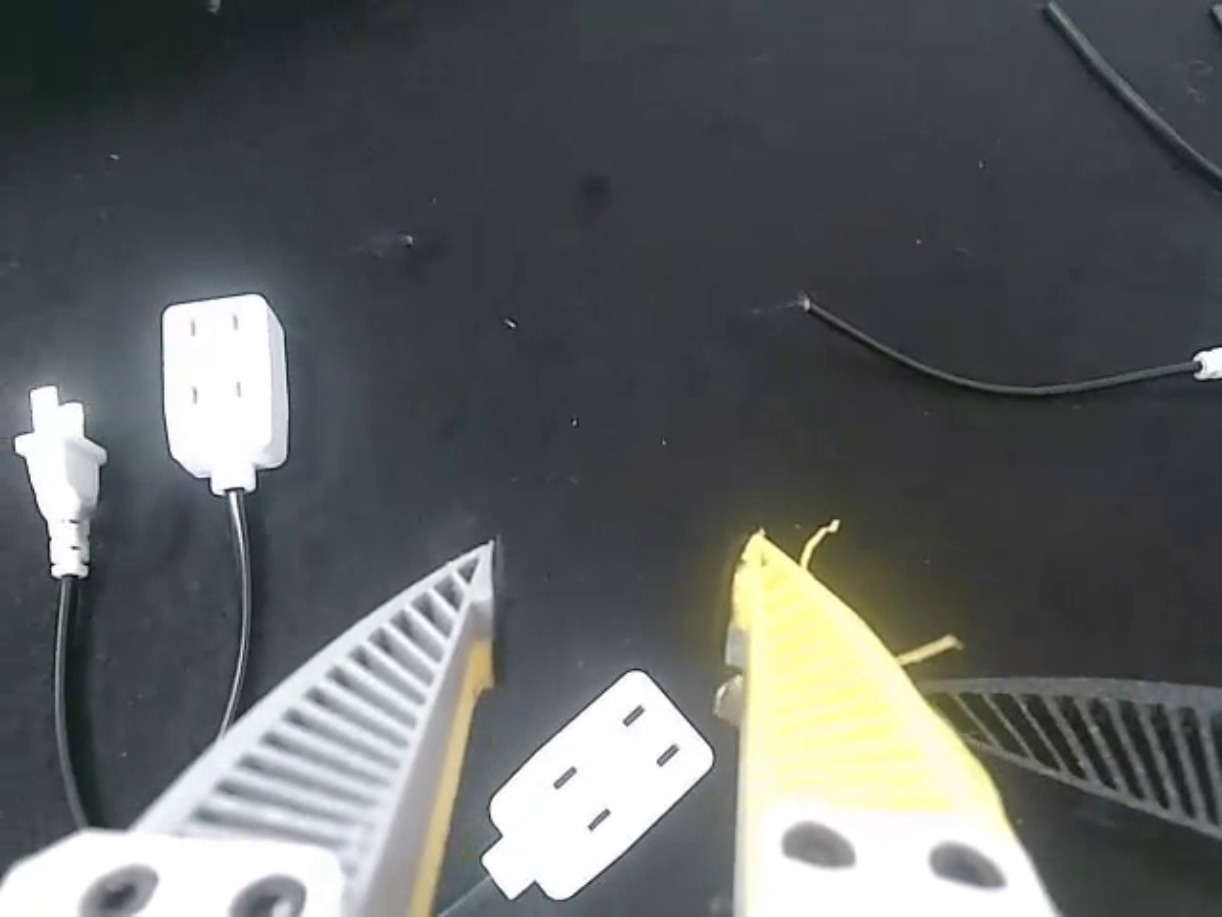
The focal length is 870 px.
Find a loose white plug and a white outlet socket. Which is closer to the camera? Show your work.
Loose white plug: pixel (58, 469), depth ≈ 24.5 cm
White outlet socket: pixel (602, 784), depth ≈ 21.9 cm
Comparison: 21.9 < 24.5
Answer: white outlet socket
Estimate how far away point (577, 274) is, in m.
0.298
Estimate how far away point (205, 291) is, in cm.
29.5
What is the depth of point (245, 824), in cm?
7.9
